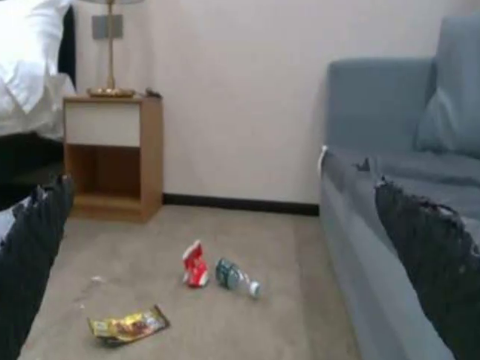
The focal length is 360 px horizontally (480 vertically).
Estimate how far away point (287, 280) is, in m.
1.239
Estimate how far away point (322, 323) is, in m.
1.012
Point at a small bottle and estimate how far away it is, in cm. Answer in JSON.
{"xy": [238, 277], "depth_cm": 114.6}
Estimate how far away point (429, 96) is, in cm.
150.9
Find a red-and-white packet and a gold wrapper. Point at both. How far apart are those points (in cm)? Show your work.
Red-and-white packet: at (196, 265), depth: about 122.6 cm
Gold wrapper: at (128, 326), depth: about 95.1 cm
Difference in the image plane: about 19.8 cm
Depth difference = 122.6 - 95.1 = 27.5 cm
Distance = sqrt(difference in the image plane^2 + depth difference^2) = sqrt(19.8^2 + 27.5^2) = 33.9 cm
